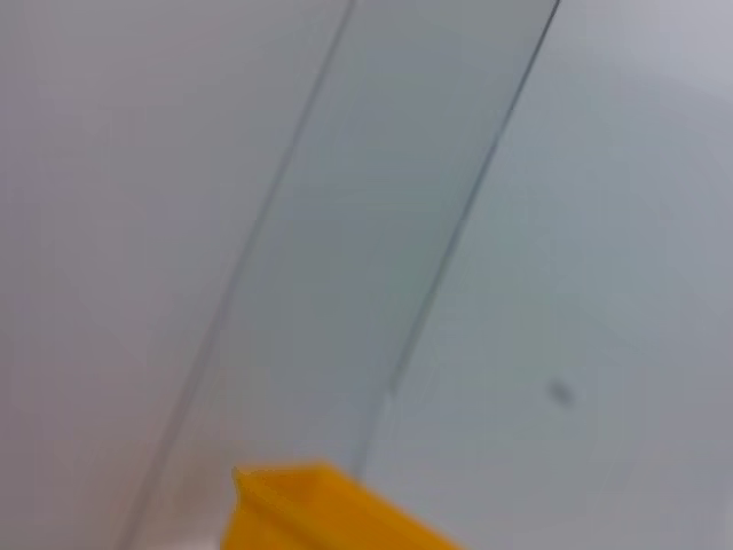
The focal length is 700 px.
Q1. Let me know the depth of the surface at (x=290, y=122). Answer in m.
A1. ~0.557 metres.

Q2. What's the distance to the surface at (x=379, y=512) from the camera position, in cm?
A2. ~59.6 centimetres.

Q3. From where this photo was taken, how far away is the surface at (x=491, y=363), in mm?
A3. ~909 millimetres.

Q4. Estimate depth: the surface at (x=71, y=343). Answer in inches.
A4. ~17.9 inches.

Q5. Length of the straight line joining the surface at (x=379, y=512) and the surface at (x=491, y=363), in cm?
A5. ~36.1 centimetres.

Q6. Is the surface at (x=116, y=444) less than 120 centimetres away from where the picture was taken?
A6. Yep.

